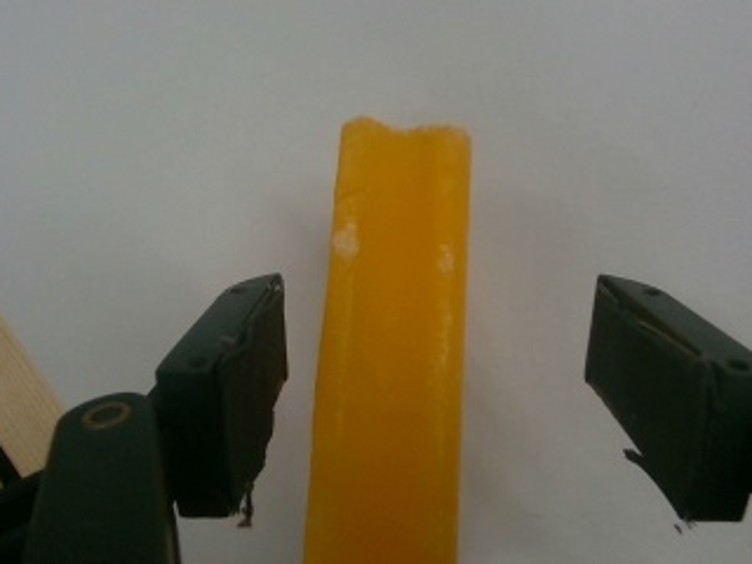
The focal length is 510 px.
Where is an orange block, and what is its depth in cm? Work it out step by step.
Location: (386, 433)
Endpoints: (322, 340), (461, 345)
Size in pixels = √((461 − 322)² + (345 − 340)²) = 139 px
True size ≈ 2.7 cm
Depth = focal length × true size / size in pixels = 510 × 2.7 / 139 = 9.9 cm
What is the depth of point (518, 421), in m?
0.160
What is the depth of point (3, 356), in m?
0.165
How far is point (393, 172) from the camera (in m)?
0.103
